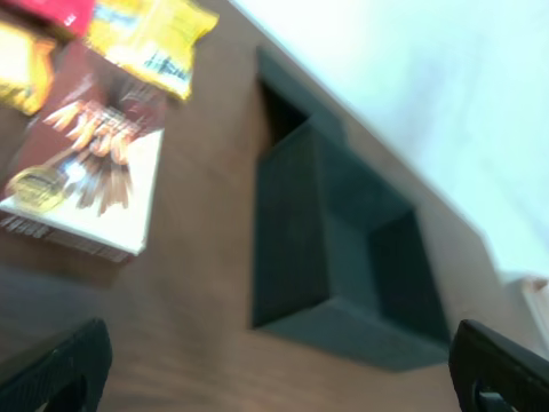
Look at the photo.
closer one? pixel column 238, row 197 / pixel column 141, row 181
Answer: pixel column 141, row 181
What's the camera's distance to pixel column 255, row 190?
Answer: 37 cm
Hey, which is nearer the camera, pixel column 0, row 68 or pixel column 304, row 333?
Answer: pixel column 0, row 68
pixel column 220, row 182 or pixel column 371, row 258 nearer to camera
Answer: pixel column 220, row 182
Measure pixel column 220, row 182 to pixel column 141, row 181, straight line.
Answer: 11 cm
